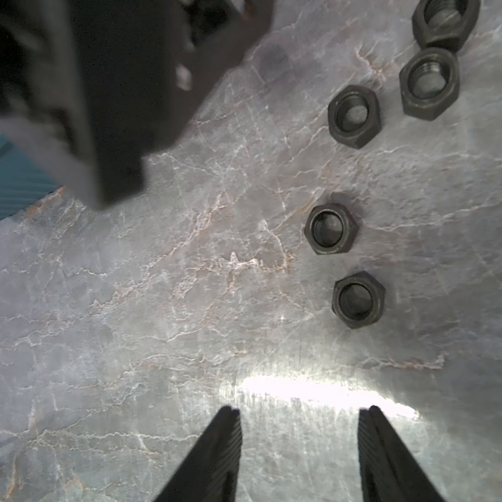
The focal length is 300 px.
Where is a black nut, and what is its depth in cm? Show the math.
Position in the image: (360, 292)
Endpoints: (356, 328), (361, 272)
Span in pixels = sqrt((361 - 356)**2 + (328 - 272)**2) = 56 px
Actual span ~ 2.2 cm
Depth = focal length * actual span / span in pixels = 300 * 2.2 / 56 = 11.8 cm
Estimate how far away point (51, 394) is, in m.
0.240
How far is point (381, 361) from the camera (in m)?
0.131
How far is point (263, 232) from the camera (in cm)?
15.4
